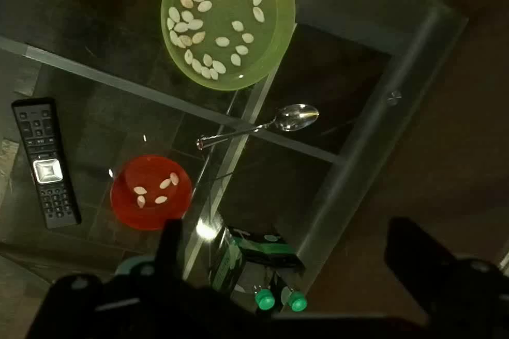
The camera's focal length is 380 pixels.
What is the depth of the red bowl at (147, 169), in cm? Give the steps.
True size ≈ 12.2 cm
Edge pixels: (110, 192), (191, 192)
Size in pixels = 191 - 110 = 81 px
Distance from the camera = focal length * true size / size in pixels = 380 * 12.2 / 81 = 57.2 cm
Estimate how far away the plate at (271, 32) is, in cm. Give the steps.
True size ≈ 17.3 cm
Edge pixels: (166, 45), (288, 45)
Size in pixels = 288 - 166 = 122 px
Distance from the camera = focal length * true size / size in pixels = 380 * 17.3 / 122 = 53.9 cm
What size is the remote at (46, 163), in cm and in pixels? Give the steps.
True size ≈ 18.7 cm
Edge pixels: (32, 98), (60, 226)
Size in pixels = sqrt((60 - 32)^2 + (226 - 98)^2) = 131 px
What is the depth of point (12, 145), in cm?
54.8
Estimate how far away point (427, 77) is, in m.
0.656
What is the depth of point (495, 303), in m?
0.093
